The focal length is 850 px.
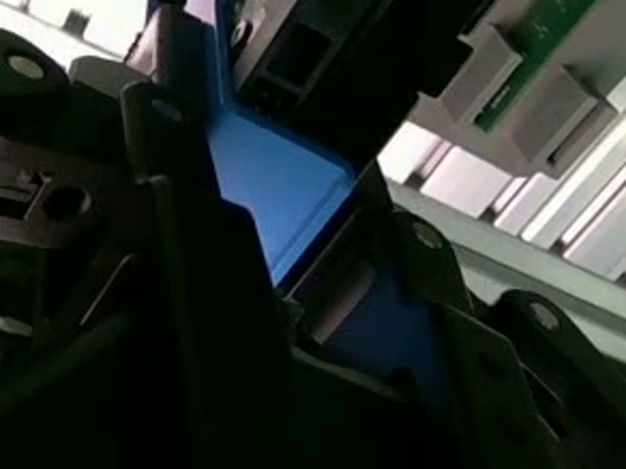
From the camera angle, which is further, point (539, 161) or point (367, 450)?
point (539, 161)

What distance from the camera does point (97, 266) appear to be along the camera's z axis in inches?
3.80

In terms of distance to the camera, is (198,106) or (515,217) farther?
(515,217)

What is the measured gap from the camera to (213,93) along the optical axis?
12.6 cm

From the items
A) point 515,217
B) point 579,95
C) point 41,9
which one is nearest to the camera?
point 41,9

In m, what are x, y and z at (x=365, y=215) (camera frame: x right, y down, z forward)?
(0.008, -0.003, 0.133)

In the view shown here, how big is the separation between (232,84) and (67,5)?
8.23 inches

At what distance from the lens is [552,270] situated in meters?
0.414

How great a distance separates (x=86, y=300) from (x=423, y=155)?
286mm

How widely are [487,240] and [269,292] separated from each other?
0.322 meters

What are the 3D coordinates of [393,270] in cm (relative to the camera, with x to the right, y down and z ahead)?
(1.0, 0.5, 11.7)

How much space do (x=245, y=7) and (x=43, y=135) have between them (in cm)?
4.8

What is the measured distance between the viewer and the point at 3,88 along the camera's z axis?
97mm

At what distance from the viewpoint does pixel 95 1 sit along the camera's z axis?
30.9 centimetres

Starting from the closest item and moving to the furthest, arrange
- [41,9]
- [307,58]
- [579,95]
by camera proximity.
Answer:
1. [307,58]
2. [41,9]
3. [579,95]

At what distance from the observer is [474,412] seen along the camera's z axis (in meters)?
0.090

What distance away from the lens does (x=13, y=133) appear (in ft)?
0.328

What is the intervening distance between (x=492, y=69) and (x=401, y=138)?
55mm

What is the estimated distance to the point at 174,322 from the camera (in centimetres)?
7.7

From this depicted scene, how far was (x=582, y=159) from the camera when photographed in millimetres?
379

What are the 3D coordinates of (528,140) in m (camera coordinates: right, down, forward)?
(0.083, -0.037, 0.345)

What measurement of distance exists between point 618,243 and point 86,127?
1.121ft

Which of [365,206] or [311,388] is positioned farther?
[365,206]
